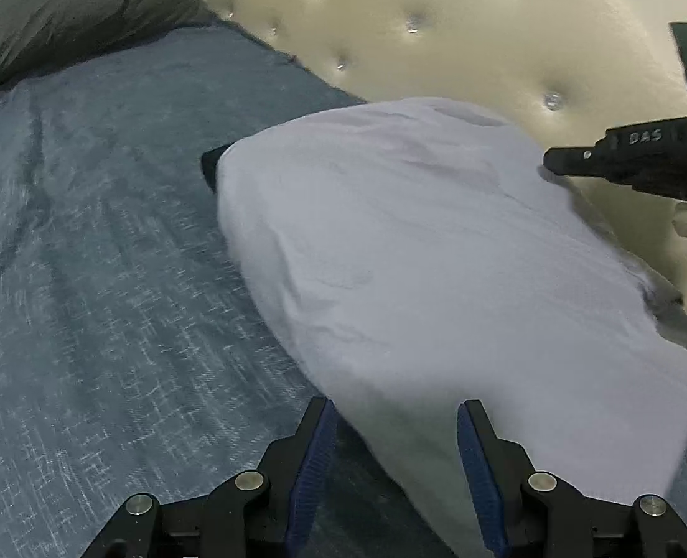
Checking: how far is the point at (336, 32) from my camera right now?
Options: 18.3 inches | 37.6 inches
18.3 inches
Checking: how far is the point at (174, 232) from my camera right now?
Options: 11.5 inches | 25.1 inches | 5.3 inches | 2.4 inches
11.5 inches
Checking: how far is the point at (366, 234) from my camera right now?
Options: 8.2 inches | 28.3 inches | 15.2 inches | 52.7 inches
8.2 inches
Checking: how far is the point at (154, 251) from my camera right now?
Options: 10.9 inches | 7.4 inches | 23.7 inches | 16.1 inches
10.9 inches
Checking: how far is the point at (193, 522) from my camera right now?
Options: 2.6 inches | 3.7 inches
2.6 inches
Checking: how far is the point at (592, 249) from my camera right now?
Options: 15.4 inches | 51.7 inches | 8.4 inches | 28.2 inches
8.4 inches
